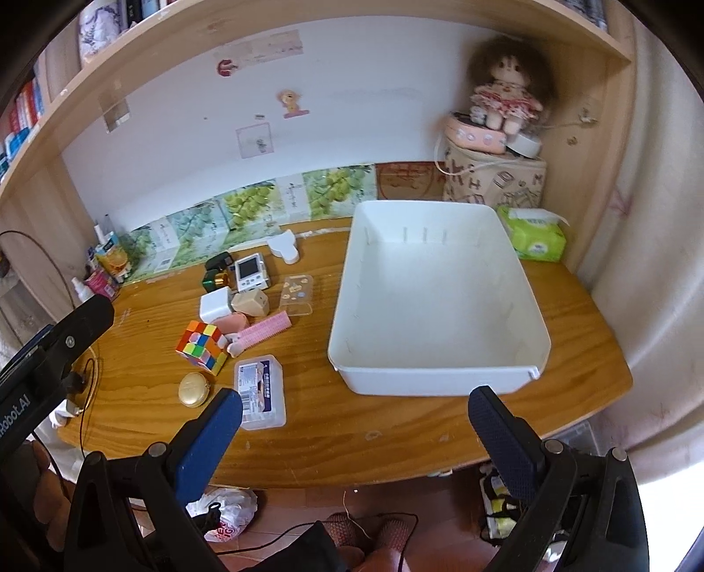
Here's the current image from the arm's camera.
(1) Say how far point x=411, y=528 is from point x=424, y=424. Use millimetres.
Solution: The segment joining point x=411, y=528 and point x=424, y=424 has a length of 808 mm.
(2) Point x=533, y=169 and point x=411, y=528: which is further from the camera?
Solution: Of point x=533, y=169 and point x=411, y=528, the more distant from the viewpoint is point x=411, y=528.
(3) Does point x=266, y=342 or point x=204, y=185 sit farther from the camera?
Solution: Of point x=266, y=342 and point x=204, y=185, the one sitting further away is point x=204, y=185.
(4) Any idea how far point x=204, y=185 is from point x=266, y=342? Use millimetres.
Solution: Point x=204, y=185 and point x=266, y=342 sit about 414 mm from each other.
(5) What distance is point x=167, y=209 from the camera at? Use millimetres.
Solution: The depth of point x=167, y=209 is 524 mm.
